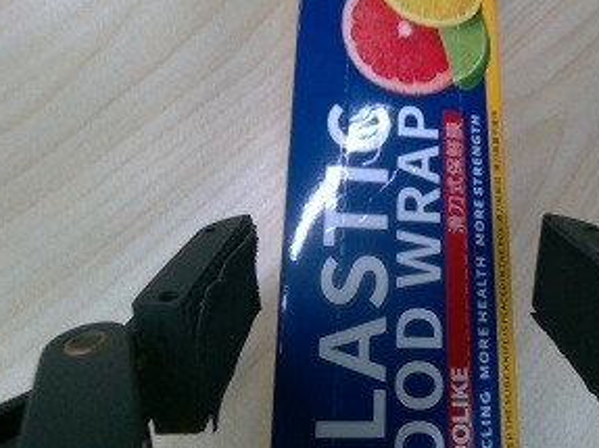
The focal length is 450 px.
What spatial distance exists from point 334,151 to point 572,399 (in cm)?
12.2

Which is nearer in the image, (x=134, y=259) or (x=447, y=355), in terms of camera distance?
(x=447, y=355)

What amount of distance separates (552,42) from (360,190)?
0.13m

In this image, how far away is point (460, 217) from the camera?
3.92 inches

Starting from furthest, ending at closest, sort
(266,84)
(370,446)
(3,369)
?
(266,84)
(3,369)
(370,446)

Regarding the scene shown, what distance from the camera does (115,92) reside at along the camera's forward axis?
0.15 meters

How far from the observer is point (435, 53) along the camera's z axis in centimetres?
9.5

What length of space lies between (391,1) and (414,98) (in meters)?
0.02

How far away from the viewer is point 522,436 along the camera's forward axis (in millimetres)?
139

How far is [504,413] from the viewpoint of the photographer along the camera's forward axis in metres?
0.09

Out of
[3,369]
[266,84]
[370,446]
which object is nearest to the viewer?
[370,446]

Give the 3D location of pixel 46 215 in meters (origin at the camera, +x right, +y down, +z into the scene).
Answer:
(-0.075, -0.003, 0.145)

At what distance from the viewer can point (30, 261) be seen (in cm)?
14.3

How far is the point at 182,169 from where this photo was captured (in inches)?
5.94

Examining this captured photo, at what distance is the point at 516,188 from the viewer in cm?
15.6

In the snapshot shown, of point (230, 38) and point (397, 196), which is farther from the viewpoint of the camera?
point (230, 38)

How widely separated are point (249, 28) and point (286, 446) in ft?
0.45

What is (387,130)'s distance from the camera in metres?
0.11

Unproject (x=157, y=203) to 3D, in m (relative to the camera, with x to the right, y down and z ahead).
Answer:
(-0.044, -0.007, 0.148)

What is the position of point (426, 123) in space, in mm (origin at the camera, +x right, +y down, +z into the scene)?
(32, -25, 109)

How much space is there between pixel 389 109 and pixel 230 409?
97mm

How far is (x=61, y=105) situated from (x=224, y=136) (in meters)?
0.05

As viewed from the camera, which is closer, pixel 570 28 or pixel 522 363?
pixel 522 363
